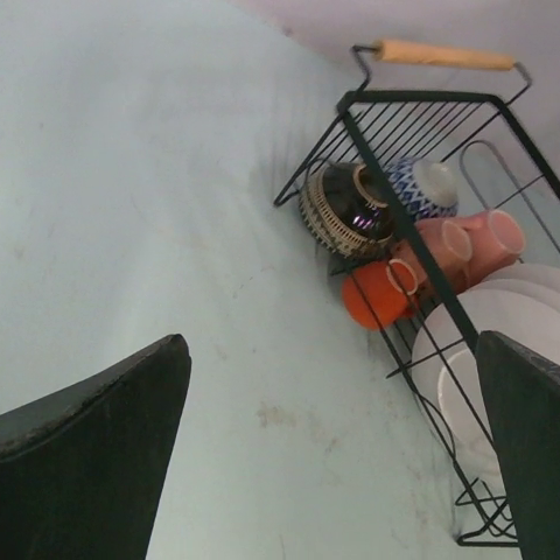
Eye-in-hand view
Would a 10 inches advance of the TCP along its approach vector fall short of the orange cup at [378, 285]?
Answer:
No.
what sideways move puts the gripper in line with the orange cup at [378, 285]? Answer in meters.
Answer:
0.043 meters to the right.
